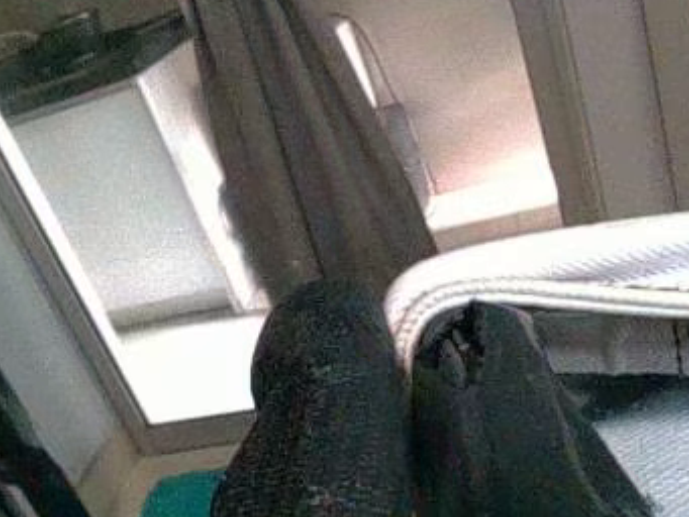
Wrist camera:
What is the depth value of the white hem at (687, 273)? The depth is 3.7 inches.
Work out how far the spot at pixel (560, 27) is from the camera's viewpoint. Somewhere near 44.0 inches.
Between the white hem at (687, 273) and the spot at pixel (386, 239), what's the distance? Looks like 39.3 inches.
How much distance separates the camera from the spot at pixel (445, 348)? I'd say 3.2 inches.
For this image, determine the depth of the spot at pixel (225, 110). The camera is 42.1 inches from the spot at pixel (225, 110).
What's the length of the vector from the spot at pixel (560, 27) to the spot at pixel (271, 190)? That's roughly 17.9 inches.
